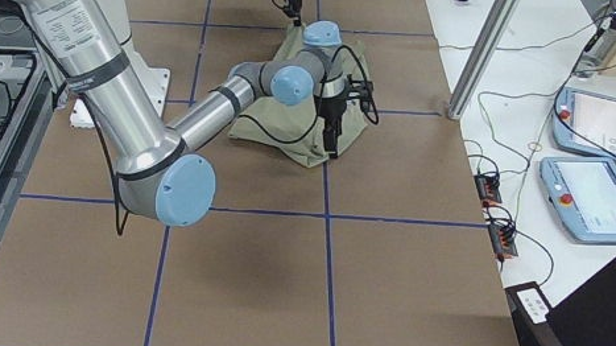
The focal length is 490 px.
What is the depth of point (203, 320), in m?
1.077
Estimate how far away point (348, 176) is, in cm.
131.8
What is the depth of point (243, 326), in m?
1.067
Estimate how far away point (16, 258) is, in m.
1.163
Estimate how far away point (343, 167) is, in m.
1.337
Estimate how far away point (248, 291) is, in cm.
111.6
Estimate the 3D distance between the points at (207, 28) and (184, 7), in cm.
15.5
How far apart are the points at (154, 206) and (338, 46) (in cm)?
52.7
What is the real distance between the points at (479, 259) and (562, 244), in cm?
33.5
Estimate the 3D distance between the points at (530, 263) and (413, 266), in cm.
37.8
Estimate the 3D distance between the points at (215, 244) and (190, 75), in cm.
64.7
